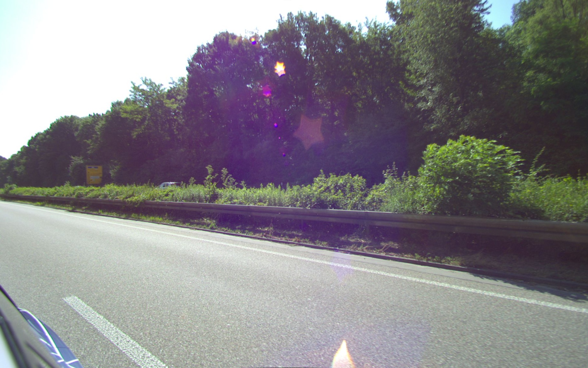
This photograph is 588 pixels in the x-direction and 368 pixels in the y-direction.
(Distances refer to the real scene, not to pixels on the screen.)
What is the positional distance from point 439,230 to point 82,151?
9313cm

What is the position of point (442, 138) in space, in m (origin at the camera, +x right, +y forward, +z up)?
(10.66, 21.20, 2.98)

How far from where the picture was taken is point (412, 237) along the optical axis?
23.3 feet

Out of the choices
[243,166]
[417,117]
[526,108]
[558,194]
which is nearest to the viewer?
[558,194]

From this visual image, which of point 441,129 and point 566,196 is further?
point 441,129

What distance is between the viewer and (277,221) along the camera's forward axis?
9.48 m

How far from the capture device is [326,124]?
3758 cm

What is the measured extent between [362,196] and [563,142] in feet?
55.4

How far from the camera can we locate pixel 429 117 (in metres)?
23.0

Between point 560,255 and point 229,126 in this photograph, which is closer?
point 560,255

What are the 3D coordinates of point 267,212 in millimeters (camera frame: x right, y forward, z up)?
(-638, 8967, -857)

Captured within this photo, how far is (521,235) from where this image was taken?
5.02 metres

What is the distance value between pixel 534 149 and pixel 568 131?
5.57ft

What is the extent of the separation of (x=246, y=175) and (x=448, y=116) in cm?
2172

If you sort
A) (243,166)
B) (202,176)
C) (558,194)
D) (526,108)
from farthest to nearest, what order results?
(202,176), (243,166), (526,108), (558,194)

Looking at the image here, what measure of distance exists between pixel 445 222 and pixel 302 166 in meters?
23.1

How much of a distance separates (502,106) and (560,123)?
5.46 m

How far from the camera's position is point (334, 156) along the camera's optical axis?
27830 mm

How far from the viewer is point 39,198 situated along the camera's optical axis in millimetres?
28704

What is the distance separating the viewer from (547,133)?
1884 centimetres

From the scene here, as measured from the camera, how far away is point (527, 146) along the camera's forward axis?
18146mm

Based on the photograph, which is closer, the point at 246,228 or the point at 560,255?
the point at 560,255

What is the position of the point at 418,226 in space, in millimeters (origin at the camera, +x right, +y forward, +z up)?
(2587, 6113, -845)
